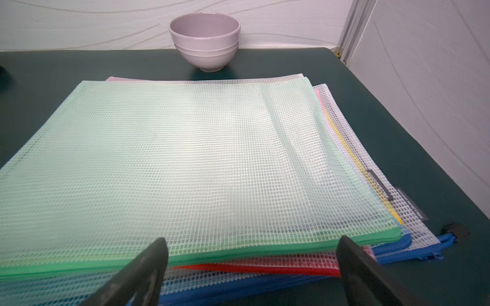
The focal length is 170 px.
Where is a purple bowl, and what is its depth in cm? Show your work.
Position in the image: (203, 40)
Opposite edges: (172, 39), (239, 43)
Apparent span = √((239 - 172)² + (43 - 39)²) = 67 px
True span ≈ 10.5 cm
Distance from the camera = focal length · true span / apparent span = 170 · 10.5 / 67 = 26.6 cm
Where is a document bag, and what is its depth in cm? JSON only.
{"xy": [185, 158], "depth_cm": 19.7}
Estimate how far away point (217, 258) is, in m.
0.14
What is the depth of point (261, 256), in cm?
14.0
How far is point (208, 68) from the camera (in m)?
0.30
